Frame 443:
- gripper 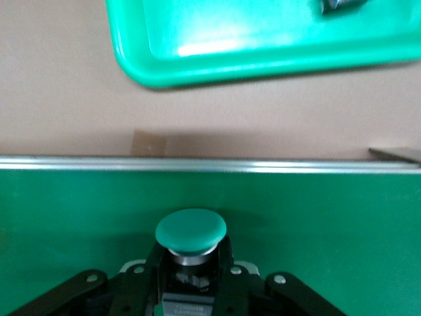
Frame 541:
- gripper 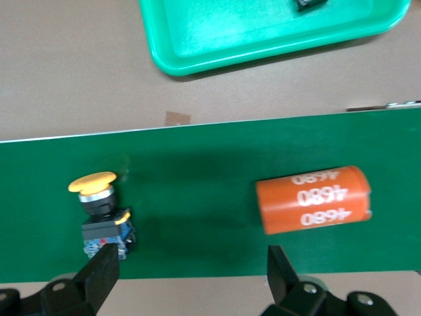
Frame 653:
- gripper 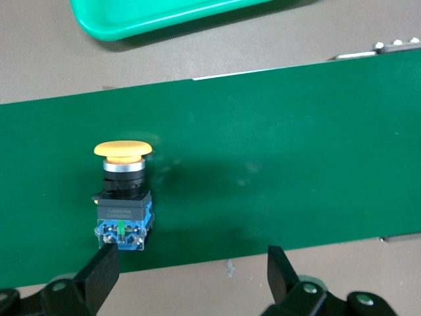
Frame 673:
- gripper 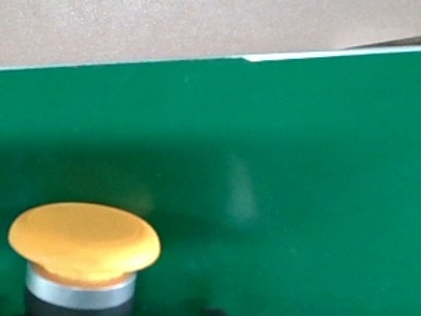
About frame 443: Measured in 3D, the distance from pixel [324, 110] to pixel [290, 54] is 5.6 centimetres.
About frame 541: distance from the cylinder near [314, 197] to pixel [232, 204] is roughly 7.1 centimetres
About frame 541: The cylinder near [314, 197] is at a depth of 20.2 centimetres.
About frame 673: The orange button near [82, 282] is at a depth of 12.3 centimetres.
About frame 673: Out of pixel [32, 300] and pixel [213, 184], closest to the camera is pixel [32, 300].
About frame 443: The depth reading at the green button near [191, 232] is 13.6 centimetres.
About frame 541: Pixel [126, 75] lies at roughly 29.1 centimetres from the camera.
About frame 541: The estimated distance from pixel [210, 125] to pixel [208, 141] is 1.4 centimetres.
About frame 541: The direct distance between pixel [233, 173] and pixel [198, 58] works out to 13.2 centimetres.
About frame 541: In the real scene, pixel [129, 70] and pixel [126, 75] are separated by 0.7 centimetres, point to point.
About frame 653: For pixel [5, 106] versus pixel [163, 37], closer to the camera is pixel [5, 106].
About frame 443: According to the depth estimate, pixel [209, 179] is 15.3 centimetres from the camera.
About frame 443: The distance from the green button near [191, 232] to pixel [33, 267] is 11.7 centimetres.
